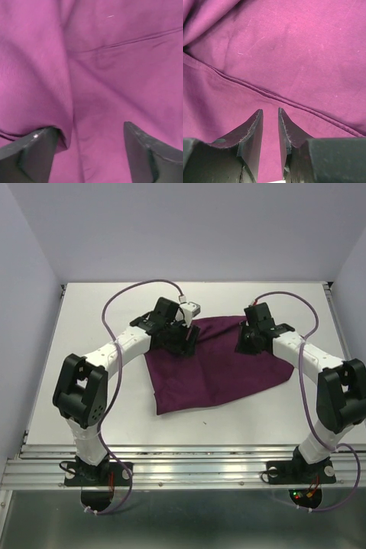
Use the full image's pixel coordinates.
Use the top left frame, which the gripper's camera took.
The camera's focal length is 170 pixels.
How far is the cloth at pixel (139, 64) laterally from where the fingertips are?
2.6 in right.
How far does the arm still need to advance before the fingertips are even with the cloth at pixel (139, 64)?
4.6 in.
